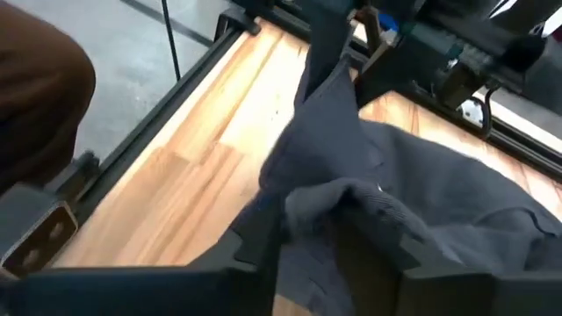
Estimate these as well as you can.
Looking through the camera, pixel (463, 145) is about 47.8 centimetres away.
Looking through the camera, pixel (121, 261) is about 19.5 centimetres away.
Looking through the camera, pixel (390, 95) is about 47.7 centimetres away.
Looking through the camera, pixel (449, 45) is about 12.8 centimetres away.
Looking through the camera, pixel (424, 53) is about 13.2 centimetres away.
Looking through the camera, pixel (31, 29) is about 43.3 centimetres away.
